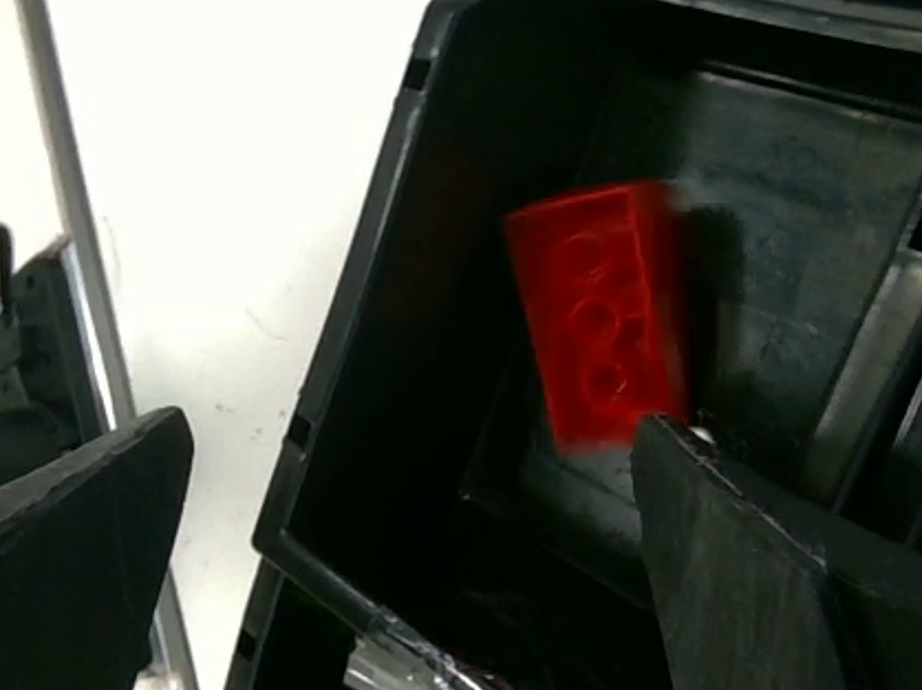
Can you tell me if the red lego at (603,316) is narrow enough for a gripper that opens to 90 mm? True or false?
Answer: true
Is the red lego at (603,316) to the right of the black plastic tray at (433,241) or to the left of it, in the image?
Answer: right
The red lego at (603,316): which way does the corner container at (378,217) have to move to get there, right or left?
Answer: right
